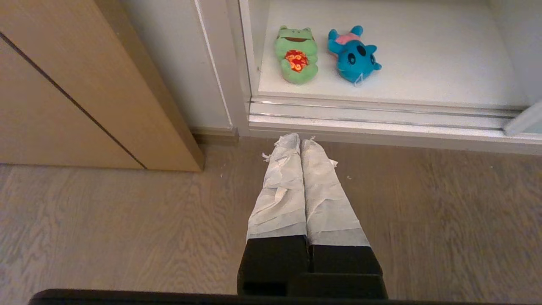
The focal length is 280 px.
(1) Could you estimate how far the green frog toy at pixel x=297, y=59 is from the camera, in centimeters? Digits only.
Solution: 75.2
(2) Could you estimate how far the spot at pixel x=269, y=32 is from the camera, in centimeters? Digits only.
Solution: 90.0
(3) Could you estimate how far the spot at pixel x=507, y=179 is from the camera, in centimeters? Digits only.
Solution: 74.9
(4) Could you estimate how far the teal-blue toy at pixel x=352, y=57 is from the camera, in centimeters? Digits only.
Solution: 73.7
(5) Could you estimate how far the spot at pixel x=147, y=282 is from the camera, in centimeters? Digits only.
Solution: 65.1
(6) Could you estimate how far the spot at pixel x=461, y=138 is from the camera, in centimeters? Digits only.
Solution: 75.1
